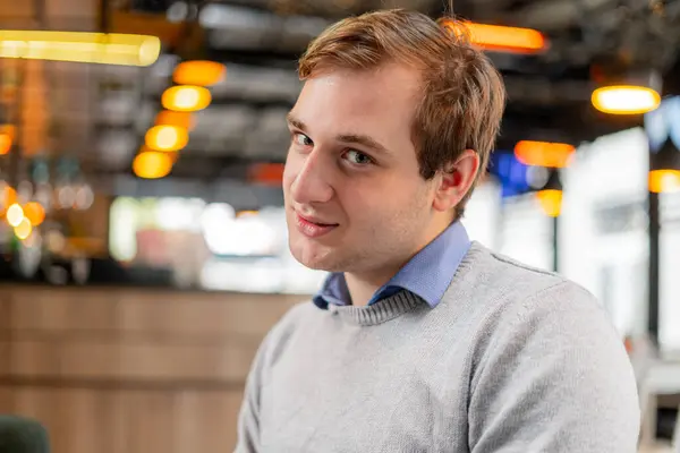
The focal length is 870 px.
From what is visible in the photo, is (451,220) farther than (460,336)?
Yes

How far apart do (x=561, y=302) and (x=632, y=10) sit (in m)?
5.77

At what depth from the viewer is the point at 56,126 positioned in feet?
22.5

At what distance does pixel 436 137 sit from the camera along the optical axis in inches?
52.0

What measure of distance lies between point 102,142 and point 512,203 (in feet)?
20.4

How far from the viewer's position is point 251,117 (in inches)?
507

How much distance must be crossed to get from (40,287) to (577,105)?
27.0 feet

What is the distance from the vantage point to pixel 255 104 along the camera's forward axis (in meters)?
12.3

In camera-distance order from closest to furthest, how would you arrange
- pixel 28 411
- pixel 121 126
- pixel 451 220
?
pixel 451 220
pixel 28 411
pixel 121 126

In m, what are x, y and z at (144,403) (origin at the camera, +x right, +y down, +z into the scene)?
(-1.03, 0.94, 4.57)

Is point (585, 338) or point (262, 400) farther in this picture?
point (262, 400)

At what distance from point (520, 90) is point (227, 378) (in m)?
6.57

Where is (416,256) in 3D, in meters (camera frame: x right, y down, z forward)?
(0.12, 0.05, 1.38)

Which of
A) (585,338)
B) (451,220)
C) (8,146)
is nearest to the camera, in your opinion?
(585,338)

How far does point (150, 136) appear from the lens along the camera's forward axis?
10.2 meters

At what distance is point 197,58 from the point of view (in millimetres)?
6988

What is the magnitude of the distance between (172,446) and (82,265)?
1094 millimetres

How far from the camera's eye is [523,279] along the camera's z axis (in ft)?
4.17

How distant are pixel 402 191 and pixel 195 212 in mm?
10185

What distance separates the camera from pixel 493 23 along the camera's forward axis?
684 cm

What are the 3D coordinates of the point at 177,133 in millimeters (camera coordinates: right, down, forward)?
(-1922, -1105, 10242)

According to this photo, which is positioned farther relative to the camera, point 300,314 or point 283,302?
point 283,302

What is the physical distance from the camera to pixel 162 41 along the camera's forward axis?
20.0 feet
